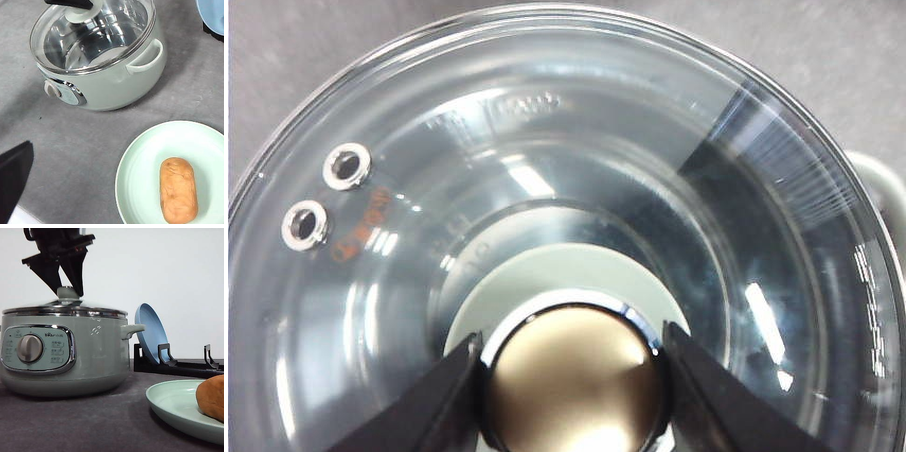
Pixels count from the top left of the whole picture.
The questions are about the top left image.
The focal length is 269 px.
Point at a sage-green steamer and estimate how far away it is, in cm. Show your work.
Location: (116, 85)
Edge pixels: (37, 67), (159, 27)
Size in the image = sqrt((159 - 37)^2 + (67 - 27)^2) = 128 px
True size ≈ 22.5 cm
Depth = focal length * true size / size in the image = 269 * 22.5 / 128 = 47.3 cm
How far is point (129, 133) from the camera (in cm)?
49.9
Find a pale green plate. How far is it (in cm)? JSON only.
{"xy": [142, 171], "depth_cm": 44.3}
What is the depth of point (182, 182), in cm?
37.5
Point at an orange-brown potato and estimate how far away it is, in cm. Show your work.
Location: (178, 189)
Edge pixels: (160, 191), (196, 190)
Size in the image = sqrt((196 - 160)^2 + (191 - 190)^2) = 36 px
True size ≈ 5.0 cm
Depth = focal length * true size / size in the image = 269 * 5.0 / 36 = 37.4 cm
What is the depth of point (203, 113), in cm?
48.5
